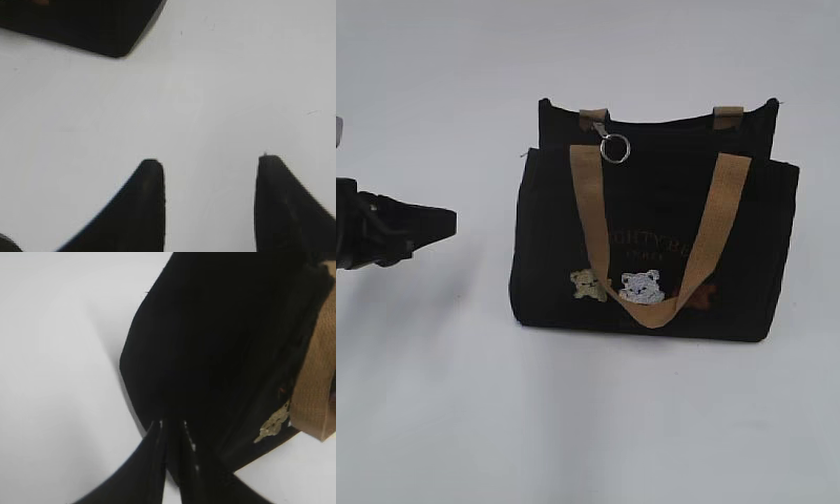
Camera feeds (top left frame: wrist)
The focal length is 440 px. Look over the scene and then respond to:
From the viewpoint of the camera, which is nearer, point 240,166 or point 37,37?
point 240,166

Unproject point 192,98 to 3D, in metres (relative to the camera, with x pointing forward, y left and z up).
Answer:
(0.393, -0.022, 0.025)

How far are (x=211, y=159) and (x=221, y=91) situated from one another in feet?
0.225

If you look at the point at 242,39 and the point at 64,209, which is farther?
the point at 242,39

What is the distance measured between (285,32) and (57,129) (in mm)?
235

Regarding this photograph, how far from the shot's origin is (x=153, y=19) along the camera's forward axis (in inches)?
17.32

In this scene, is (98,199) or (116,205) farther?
(98,199)

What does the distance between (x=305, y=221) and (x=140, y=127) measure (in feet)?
0.976

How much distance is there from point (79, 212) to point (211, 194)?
3.87 inches

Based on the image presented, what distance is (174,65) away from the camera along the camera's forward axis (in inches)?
16.21

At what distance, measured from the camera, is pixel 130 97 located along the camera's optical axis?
0.394m

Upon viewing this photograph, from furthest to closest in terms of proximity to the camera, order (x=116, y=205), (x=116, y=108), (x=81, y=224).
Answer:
(x=116, y=108) > (x=81, y=224) > (x=116, y=205)

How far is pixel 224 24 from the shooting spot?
0.438 meters

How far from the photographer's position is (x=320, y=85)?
1.310 ft

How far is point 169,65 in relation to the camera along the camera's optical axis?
412 mm

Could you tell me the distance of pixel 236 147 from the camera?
1.207 ft

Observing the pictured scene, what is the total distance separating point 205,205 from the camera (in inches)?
13.51

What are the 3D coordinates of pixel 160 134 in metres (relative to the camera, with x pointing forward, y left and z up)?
(0.375, 0.006, -0.007)

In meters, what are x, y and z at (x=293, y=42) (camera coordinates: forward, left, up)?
(0.426, -0.124, 0.082)

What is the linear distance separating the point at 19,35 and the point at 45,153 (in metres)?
0.129

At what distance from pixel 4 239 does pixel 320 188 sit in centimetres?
24.0

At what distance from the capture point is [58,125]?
14.95 inches

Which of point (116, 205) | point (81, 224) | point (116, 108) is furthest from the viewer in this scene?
point (116, 108)
